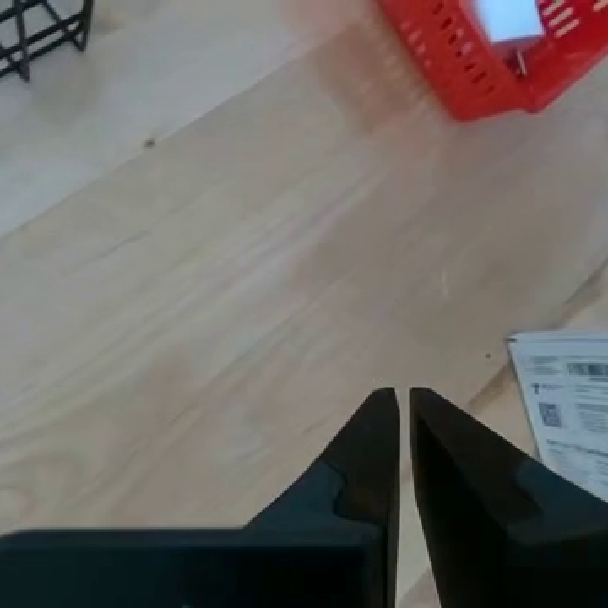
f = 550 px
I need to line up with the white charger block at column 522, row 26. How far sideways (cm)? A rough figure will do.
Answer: 8 cm to the right
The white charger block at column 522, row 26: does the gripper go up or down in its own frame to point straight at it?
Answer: Up
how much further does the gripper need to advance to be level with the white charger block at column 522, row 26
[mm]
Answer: About 209 mm
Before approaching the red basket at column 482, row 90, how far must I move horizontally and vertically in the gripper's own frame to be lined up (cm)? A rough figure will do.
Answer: 5 cm to the right, 6 cm up
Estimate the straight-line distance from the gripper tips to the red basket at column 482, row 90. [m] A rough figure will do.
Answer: About 0.19 m
